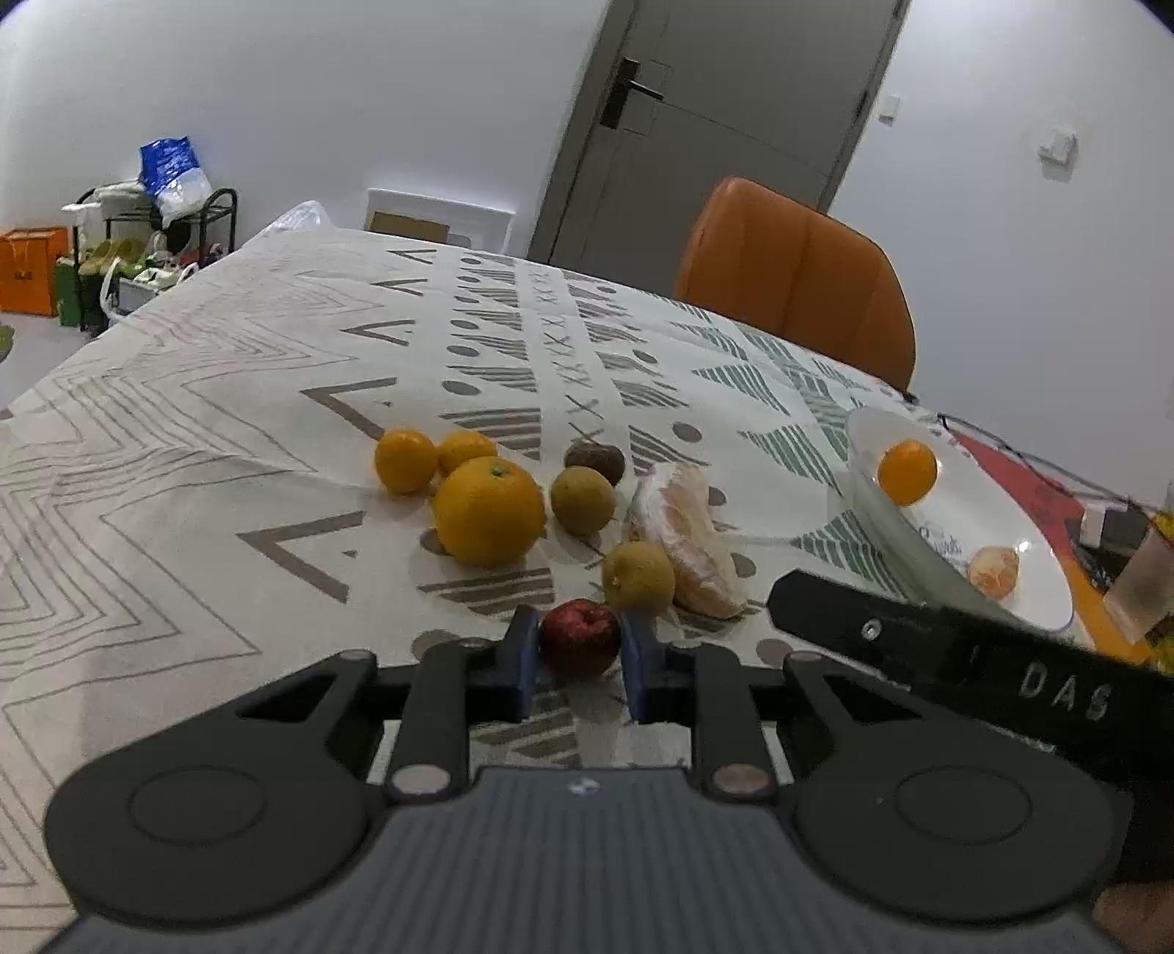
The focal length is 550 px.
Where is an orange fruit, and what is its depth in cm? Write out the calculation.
Pixel: (486, 508)
Edge pixels: (478, 457), (500, 565)
Apparent span = √((500 − 478)² + (565 − 457)²) = 110 px
Physical span ≈ 3.7 cm
Depth = focal length × physical span ÷ apparent span = 550 × 3.7 ÷ 110 = 18.5 cm
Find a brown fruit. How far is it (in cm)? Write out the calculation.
Pixel: (605, 459)
Edge pixels: (569, 448), (624, 470)
Apparent span = √((624 − 569)² + (470 − 448)²) = 59 px
Physical span ≈ 2.5 cm
Depth = focal length × physical span ÷ apparent span = 550 × 2.5 ÷ 59 = 23.3 cm
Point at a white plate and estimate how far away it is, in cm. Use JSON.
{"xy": [968, 514], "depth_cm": 33.9}
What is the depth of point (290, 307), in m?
0.290
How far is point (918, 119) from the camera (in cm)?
107.7
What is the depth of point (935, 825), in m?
0.044
